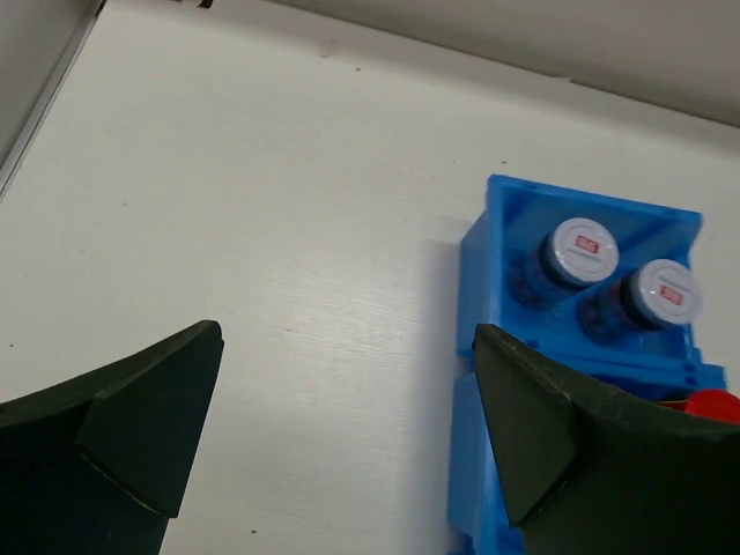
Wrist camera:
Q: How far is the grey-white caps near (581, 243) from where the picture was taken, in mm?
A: about 401 millimeters
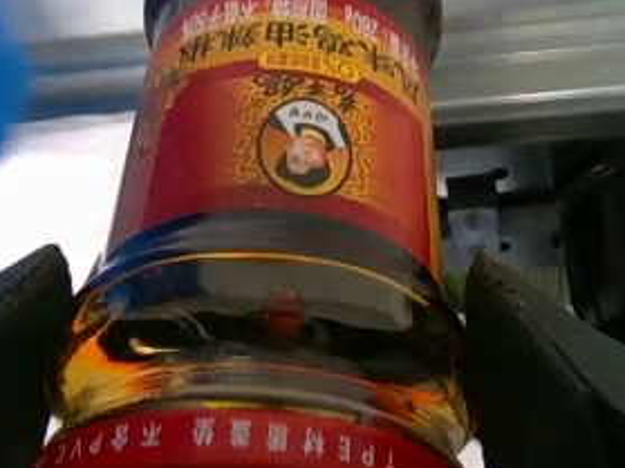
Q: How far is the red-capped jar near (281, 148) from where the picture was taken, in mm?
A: about 134 millimeters
